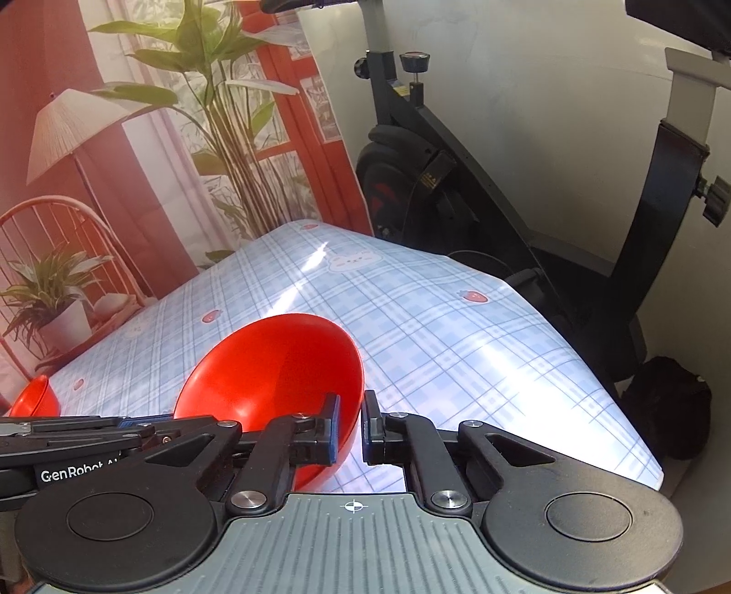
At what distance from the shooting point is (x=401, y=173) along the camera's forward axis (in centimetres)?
70.7

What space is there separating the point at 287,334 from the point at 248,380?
0.125 feet

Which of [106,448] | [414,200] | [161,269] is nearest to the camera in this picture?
[106,448]

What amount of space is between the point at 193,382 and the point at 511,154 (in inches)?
34.38

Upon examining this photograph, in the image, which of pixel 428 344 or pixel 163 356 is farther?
pixel 163 356

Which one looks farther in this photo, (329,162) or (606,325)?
(329,162)

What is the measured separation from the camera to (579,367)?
0.22 meters

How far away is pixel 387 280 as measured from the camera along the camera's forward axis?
0.35 meters

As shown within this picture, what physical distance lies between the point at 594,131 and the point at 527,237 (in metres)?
0.32

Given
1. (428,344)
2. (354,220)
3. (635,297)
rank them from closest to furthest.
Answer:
1. (428,344)
2. (635,297)
3. (354,220)

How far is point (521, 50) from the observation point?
0.50m

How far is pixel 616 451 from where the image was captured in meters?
0.15

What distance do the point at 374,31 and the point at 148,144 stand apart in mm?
490

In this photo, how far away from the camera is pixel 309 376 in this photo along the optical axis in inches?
7.57

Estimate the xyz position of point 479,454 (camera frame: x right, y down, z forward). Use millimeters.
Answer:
(31, 32, 73)

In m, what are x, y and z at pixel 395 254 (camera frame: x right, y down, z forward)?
(0.057, -0.080, 0.417)

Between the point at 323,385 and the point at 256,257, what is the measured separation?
1.196 feet

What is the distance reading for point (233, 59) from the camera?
475 mm

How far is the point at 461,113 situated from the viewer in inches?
30.92

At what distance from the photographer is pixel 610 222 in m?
0.57

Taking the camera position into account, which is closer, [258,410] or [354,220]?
[258,410]

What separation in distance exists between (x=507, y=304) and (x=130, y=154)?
651 millimetres

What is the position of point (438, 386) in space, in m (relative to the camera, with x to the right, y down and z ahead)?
(0.064, 0.048, 0.235)
